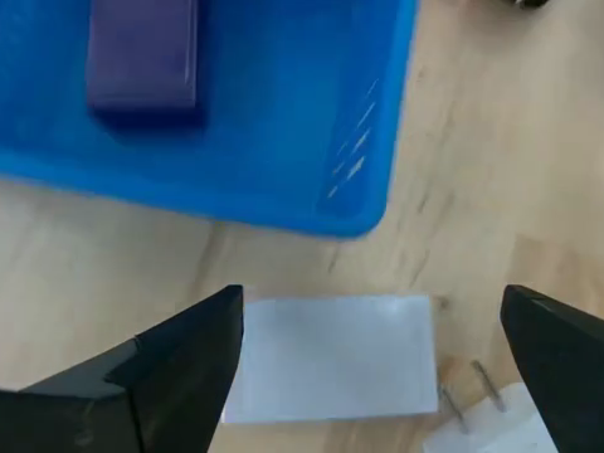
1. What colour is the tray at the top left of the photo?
The tray is blue.
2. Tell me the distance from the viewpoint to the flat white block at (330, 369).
5.1 in
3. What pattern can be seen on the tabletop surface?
Wood grain
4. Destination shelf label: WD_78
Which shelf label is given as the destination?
The destination shelf label is WD_78.
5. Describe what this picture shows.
A blue tray holding a purple block sits on a wooden surface, with a flat white rectangular object and a white object with two metal pins near the black gripper fingers.
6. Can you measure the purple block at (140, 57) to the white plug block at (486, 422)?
6.1 in
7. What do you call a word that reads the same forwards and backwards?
It is called a palindrome.
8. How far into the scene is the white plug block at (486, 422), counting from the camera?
4.6 in
